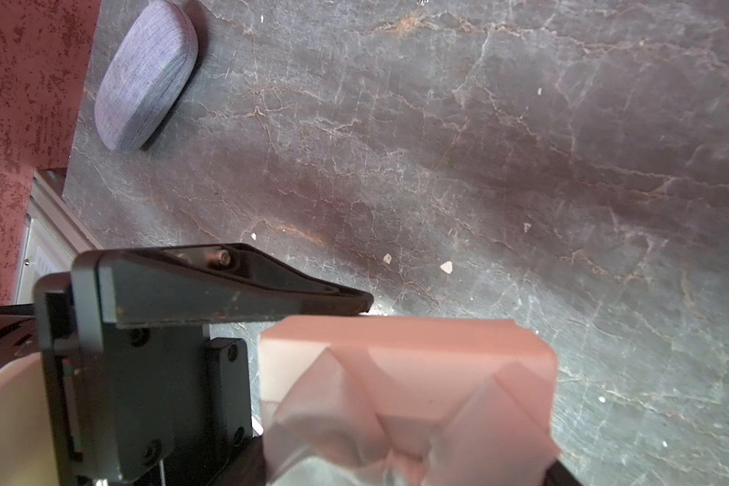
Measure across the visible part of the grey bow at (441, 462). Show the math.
Actual size ≈ 6.8 cm
Edge pixels: (264, 449), (544, 470)
Apparent size = sqrt((544 - 264)^2 + (470 - 449)^2) = 281 px
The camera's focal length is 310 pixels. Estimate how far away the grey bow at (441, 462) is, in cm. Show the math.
Depth = focal length * actual size / apparent size = 310 * 6.8 / 281 = 7.5 cm
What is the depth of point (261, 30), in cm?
28.1
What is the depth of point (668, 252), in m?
0.180
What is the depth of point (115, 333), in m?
0.099
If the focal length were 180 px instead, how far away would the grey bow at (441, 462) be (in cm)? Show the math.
Depth = focal length * actual size / apparent size = 180 * 6.8 / 281 = 4.4 cm
